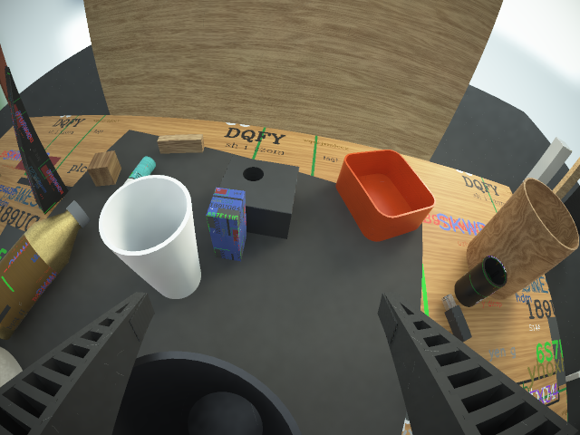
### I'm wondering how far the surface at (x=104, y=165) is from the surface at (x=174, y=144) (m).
About 0.099 metres

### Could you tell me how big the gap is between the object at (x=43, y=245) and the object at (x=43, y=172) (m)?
About 0.066 metres

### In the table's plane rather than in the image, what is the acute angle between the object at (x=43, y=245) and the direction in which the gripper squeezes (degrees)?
About 60°

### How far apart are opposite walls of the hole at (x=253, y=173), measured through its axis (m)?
About 0.022 metres

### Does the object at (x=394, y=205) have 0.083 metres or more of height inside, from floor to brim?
No

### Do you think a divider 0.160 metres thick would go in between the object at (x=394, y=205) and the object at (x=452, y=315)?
No

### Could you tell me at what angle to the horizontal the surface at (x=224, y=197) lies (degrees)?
About 0°

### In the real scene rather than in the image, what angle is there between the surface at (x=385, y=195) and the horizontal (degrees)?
About 0°

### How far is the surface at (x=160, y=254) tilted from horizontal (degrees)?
About 85°

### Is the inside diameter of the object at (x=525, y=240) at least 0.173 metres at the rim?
No

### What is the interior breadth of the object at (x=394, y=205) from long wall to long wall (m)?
About 0.084 metres

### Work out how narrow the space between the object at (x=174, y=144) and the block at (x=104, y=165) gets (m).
About 0.060 metres

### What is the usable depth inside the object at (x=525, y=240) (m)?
About 0.115 metres

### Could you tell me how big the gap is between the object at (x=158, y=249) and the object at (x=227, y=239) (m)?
About 0.012 metres

